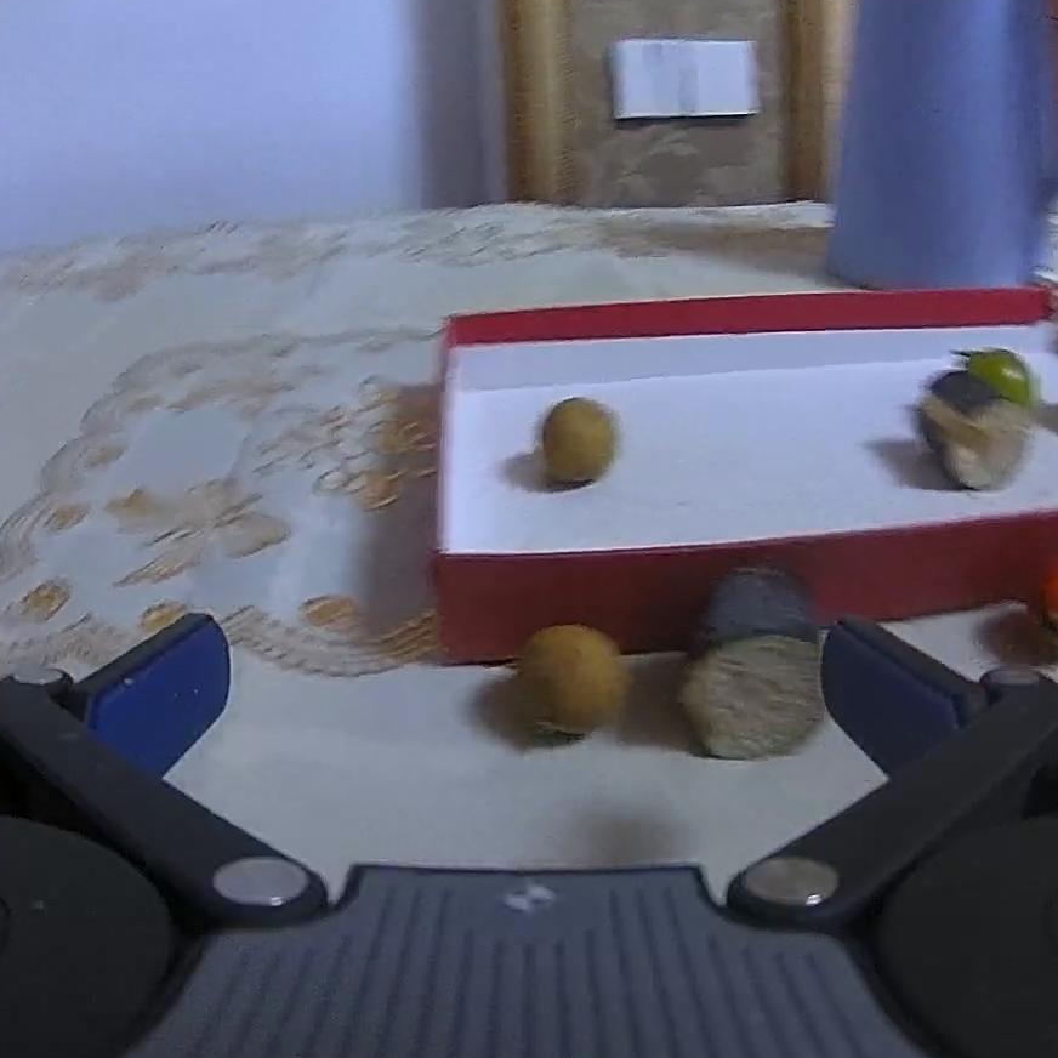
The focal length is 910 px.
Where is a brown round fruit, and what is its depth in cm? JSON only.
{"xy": [576, 431], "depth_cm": 30.2}
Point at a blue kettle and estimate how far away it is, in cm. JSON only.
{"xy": [954, 169], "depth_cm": 47.1}
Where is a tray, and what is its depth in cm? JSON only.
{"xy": [766, 415], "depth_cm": 35.4}
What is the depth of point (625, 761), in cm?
19.4
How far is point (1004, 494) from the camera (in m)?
0.290
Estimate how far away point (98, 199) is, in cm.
94.3
